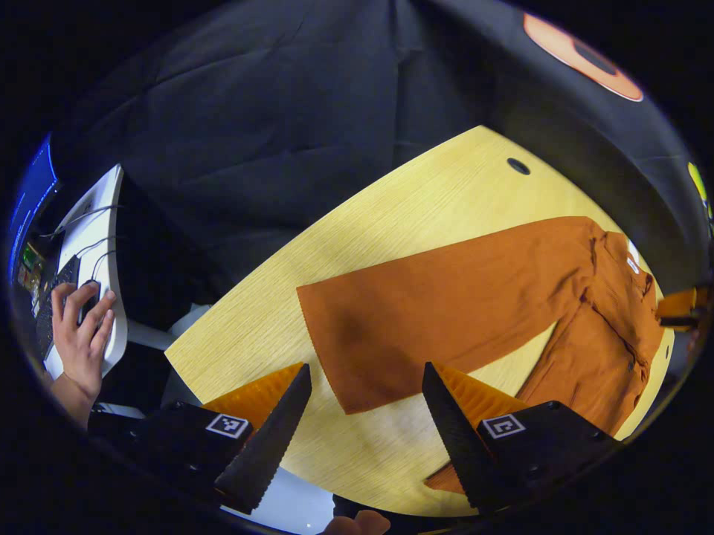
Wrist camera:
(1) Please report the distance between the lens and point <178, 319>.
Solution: 82.0 cm
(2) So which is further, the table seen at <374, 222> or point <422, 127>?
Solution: Point <422, 127>
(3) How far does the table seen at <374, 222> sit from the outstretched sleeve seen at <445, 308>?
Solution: 12.3 cm
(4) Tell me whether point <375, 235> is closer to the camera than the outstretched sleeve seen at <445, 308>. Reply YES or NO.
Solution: NO
